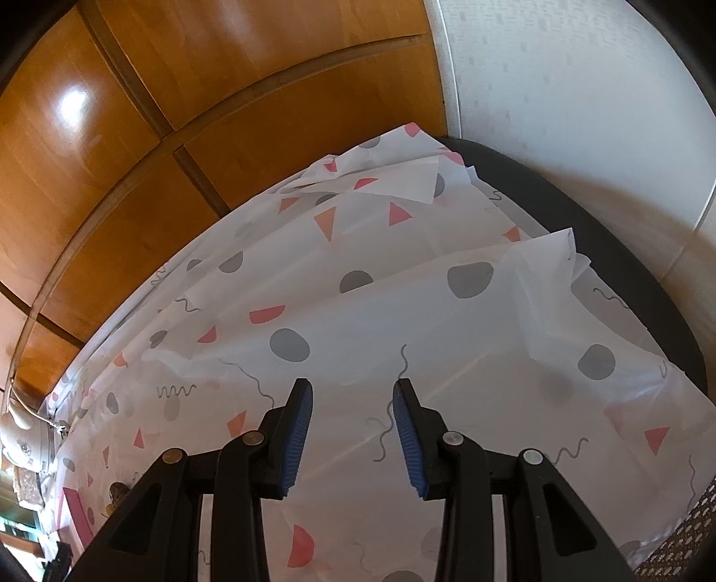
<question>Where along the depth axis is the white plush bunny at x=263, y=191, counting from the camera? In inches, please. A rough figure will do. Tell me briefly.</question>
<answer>No white plush bunny in view, so I can't say.</answer>
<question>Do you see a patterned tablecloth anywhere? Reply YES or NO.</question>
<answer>YES</answer>
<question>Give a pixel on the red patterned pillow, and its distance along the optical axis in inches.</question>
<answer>I can't answer that: there isn't a red patterned pillow in the photo.</answer>
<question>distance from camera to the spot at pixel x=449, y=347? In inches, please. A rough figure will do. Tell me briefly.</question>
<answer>The camera is separated from the spot at pixel x=449, y=347 by 7 in.</answer>
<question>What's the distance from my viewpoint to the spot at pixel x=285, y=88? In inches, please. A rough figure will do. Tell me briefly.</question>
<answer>The distance from the camera to the spot at pixel x=285, y=88 is 10 in.</answer>
